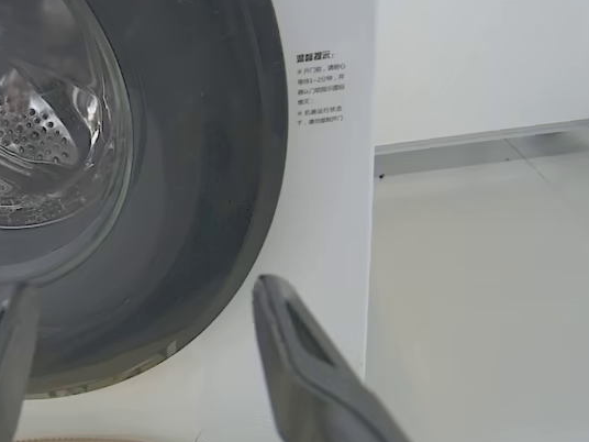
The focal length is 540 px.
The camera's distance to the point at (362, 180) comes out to thirty-eight centimetres.
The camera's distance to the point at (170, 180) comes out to thirty-four centimetres.
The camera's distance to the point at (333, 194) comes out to thirty-nine centimetres.
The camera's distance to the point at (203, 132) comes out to thirty-two centimetres.
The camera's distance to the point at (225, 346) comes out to forty-six centimetres.
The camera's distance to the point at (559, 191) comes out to one hundred five centimetres.
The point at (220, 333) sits forty-five centimetres from the camera.
